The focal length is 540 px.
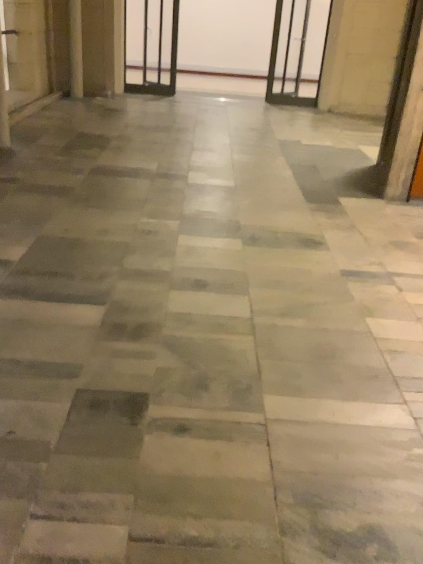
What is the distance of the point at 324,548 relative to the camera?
5.27ft

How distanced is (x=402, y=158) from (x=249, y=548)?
12.7 feet

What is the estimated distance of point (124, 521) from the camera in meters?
1.63

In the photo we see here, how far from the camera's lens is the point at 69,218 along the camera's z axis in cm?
374

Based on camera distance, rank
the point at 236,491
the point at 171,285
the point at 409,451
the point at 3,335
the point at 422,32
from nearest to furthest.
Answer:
the point at 236,491, the point at 409,451, the point at 3,335, the point at 171,285, the point at 422,32

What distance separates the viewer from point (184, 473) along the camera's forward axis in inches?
71.2

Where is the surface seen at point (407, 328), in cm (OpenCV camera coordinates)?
(100, 24, 276)

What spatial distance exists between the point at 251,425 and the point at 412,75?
3614 millimetres

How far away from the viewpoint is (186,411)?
2.08 metres

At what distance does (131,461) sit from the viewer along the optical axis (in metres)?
1.83

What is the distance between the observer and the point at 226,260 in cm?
333

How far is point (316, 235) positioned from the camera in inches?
151

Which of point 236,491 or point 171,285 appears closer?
point 236,491

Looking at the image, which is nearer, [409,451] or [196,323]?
[409,451]

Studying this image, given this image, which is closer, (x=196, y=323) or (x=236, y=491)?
(x=236, y=491)

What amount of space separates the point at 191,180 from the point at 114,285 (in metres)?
2.07

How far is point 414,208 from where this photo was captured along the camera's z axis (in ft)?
14.9

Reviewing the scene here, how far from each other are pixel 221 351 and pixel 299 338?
0.41 m

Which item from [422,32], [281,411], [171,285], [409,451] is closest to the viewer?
[409,451]

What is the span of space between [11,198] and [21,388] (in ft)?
7.58

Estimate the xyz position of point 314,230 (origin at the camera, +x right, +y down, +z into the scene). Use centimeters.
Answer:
(75, -38, 392)

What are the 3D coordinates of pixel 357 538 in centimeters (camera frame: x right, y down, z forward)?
(44, 77, 164)

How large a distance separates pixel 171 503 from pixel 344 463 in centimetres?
62
